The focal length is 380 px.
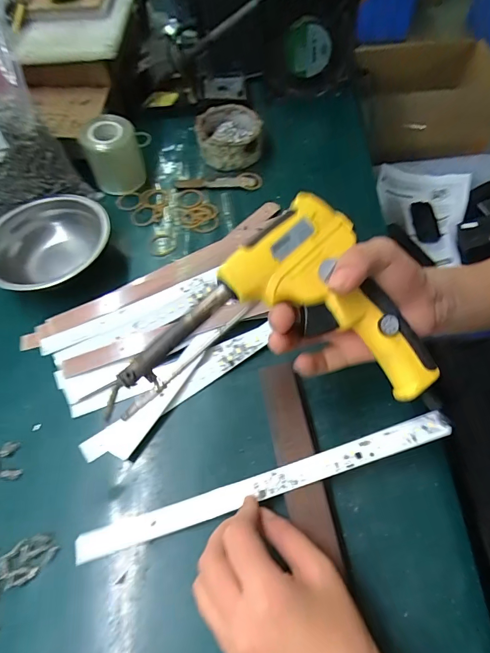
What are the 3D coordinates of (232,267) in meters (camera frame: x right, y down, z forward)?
(-0.008, -0.036, 0.236)

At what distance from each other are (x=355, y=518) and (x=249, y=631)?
11.4cm

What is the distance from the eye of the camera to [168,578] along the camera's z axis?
26.3 centimetres

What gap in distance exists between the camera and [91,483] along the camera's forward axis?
0.991 feet

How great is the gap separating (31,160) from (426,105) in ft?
3.632

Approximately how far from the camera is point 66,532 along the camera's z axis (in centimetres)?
28.4

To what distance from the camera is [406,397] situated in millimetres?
243

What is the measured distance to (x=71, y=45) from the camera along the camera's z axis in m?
0.508

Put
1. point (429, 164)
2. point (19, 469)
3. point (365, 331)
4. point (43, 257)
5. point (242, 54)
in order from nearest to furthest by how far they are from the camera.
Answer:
point (365, 331) < point (19, 469) < point (43, 257) < point (242, 54) < point (429, 164)

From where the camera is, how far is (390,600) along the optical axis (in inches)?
9.49

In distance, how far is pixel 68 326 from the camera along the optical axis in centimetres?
36.7

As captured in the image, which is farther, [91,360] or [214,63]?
[214,63]

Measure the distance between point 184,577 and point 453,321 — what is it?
272 mm

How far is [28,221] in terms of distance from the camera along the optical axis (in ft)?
1.418

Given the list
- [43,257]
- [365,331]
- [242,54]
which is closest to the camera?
[365,331]

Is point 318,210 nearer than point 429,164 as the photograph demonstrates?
Yes

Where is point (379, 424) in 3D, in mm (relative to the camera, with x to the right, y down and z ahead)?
(110, 80, 303)

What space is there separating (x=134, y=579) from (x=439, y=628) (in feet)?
0.680

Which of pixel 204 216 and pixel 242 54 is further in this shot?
pixel 242 54

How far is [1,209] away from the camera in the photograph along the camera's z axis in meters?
0.449

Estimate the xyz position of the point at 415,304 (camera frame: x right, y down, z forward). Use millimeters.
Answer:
(120, -15, 263)

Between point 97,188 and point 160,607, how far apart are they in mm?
459
